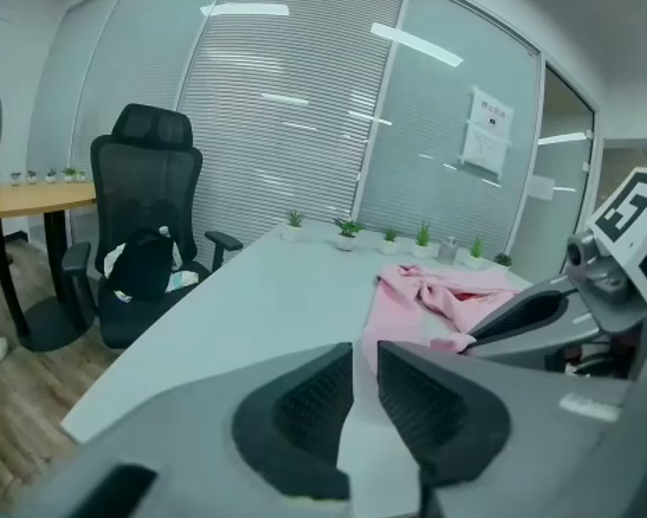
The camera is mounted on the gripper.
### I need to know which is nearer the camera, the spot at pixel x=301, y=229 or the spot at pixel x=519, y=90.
spot at pixel x=301, y=229

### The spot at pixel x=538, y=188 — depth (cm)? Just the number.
121.1

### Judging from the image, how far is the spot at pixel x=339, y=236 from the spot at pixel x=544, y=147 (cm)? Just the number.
190.8

